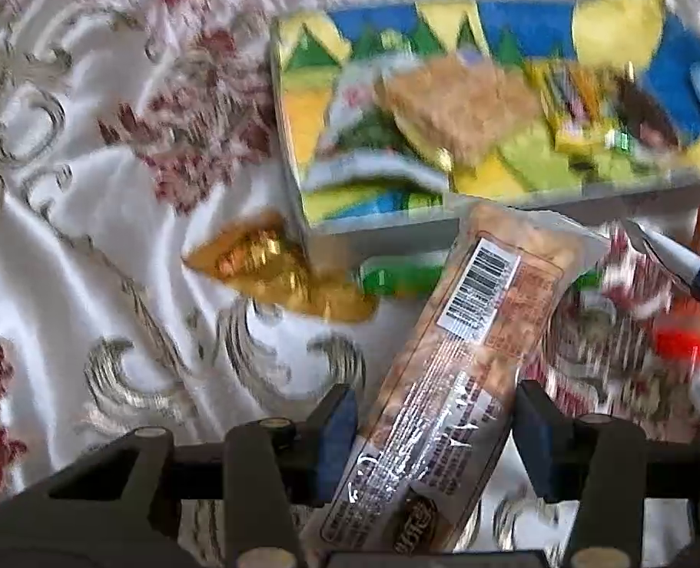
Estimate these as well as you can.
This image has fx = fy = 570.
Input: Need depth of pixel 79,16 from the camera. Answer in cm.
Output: 37 cm
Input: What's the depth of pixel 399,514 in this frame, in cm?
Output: 14 cm
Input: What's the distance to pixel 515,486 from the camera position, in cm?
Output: 23 cm
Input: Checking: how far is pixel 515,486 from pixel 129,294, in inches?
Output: 8 in
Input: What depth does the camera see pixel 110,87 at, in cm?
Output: 37 cm
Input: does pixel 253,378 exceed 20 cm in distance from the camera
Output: yep
